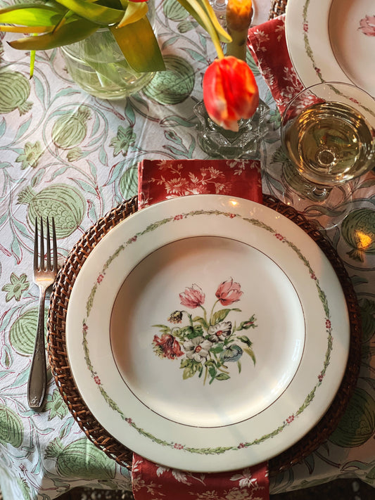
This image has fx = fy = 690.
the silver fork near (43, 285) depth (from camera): 0.710 m
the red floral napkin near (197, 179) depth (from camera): 0.707 m
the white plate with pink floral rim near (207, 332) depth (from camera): 0.668 m
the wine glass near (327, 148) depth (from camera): 0.706 m
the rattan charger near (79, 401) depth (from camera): 0.649 m
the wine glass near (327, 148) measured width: 0.095 m
